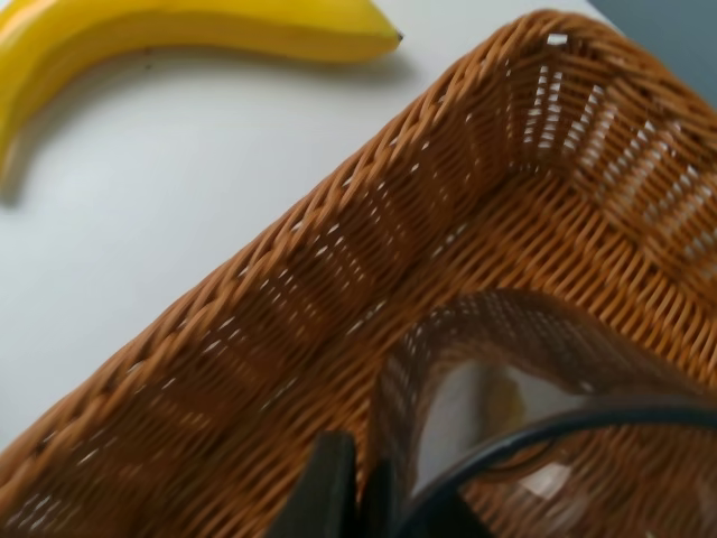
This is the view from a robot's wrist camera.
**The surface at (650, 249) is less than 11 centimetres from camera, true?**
no

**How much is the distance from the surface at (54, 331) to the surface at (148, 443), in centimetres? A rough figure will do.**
8 centimetres

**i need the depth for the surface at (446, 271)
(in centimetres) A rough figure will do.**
27 centimetres

